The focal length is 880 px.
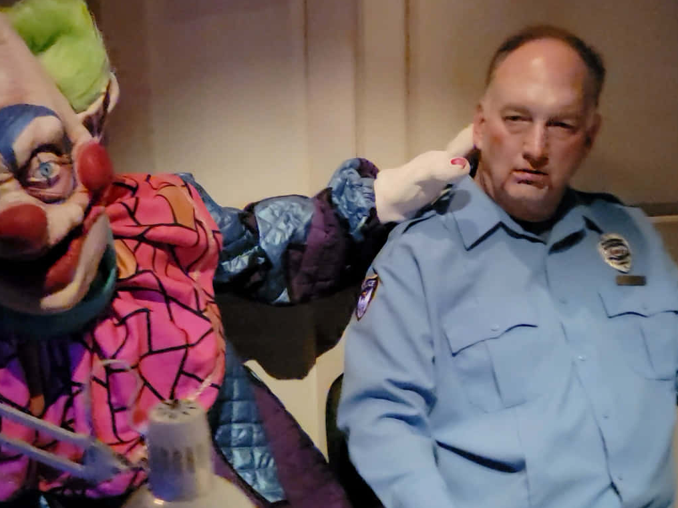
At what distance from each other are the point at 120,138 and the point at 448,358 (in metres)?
0.56

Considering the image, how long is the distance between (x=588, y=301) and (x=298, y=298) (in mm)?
383

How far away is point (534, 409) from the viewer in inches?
44.1

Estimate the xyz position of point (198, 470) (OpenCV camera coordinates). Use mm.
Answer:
(-86, 132, 533)

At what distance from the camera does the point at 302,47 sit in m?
1.28

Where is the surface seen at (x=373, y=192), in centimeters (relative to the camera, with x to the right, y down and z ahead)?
(5, -8, 120)

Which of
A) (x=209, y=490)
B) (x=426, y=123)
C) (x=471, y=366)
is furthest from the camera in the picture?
(x=426, y=123)

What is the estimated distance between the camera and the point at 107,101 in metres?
1.03

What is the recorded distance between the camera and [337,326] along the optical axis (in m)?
1.38

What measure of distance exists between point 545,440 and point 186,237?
507 millimetres

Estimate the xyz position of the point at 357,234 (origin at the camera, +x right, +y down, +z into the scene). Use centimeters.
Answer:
(2, -3, 122)

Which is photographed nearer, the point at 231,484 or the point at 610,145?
the point at 231,484

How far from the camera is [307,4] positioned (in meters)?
1.26

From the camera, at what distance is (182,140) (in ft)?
4.18

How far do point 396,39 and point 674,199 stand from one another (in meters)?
0.53

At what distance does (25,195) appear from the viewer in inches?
34.7

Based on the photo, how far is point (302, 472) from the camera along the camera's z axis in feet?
3.69

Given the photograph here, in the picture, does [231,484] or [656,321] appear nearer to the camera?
[231,484]

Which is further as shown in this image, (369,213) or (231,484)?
(369,213)

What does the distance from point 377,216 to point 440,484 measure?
1.19 ft

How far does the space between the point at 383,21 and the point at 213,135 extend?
0.30 meters

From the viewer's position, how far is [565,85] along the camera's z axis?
3.73ft

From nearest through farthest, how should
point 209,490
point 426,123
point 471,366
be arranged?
point 209,490, point 471,366, point 426,123
